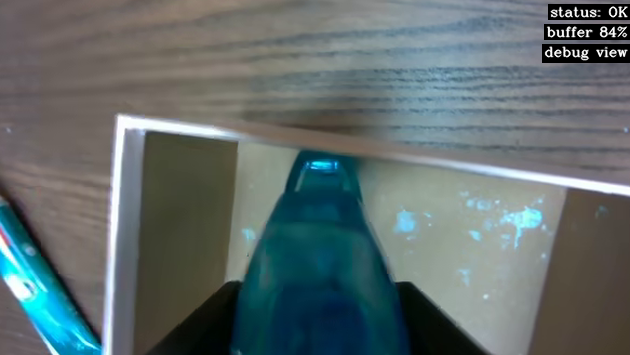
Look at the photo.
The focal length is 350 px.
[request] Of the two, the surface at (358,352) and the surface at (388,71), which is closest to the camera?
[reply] the surface at (358,352)
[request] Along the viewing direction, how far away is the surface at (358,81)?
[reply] Roughly 19 cm.
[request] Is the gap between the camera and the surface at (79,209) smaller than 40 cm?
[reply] Yes
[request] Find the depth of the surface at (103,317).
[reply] Estimated at 24 cm.
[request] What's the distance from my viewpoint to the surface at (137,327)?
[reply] I'd say 12 cm.
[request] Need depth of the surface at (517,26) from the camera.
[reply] Close to 18 cm.
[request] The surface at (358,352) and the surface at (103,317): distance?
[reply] roughly 24 cm
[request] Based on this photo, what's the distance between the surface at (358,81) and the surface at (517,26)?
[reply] Somewhere around 9 cm.
